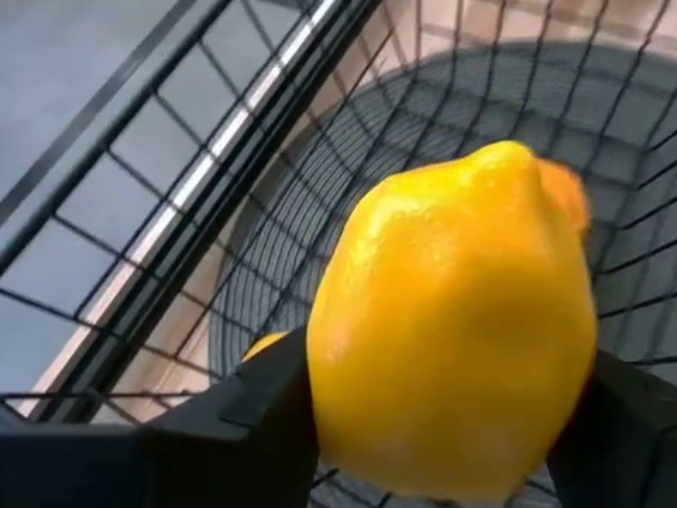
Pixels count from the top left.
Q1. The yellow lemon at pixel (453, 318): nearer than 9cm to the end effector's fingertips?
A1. Yes

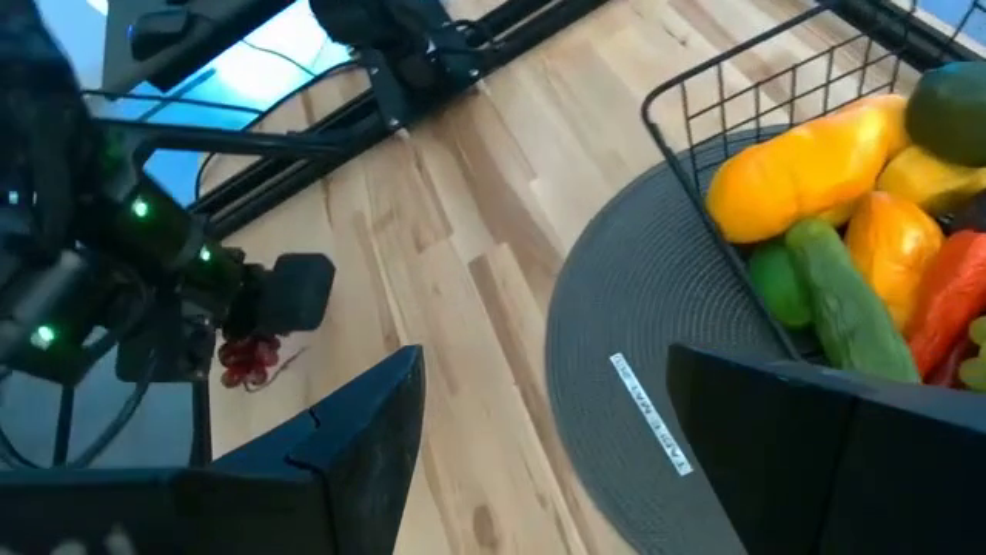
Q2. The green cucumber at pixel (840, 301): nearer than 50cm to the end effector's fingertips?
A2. Yes

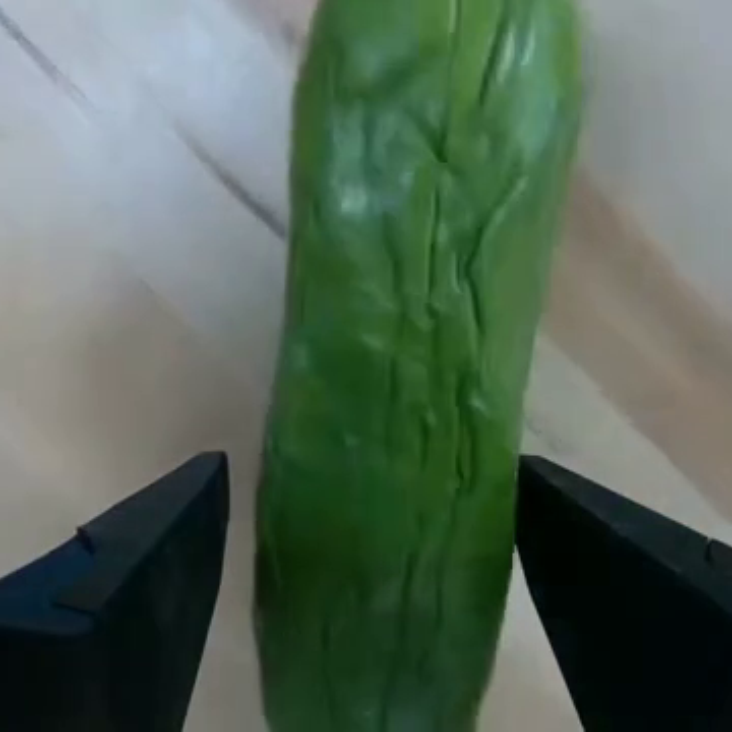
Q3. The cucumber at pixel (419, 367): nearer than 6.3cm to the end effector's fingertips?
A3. Yes

